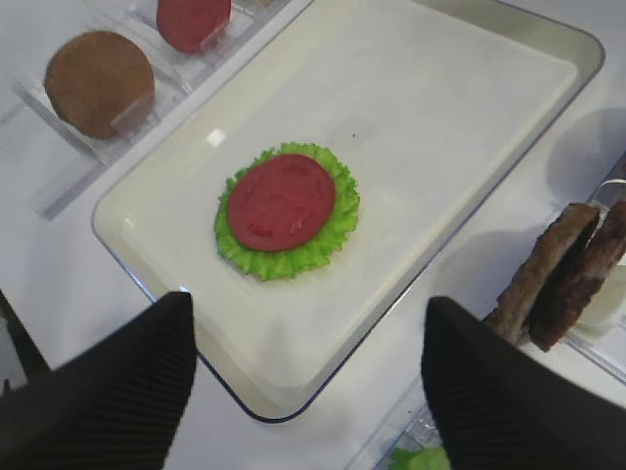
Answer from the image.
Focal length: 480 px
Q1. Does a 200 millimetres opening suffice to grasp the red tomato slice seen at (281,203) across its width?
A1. Yes

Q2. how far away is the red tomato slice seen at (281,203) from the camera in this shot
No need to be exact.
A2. 0.35 metres

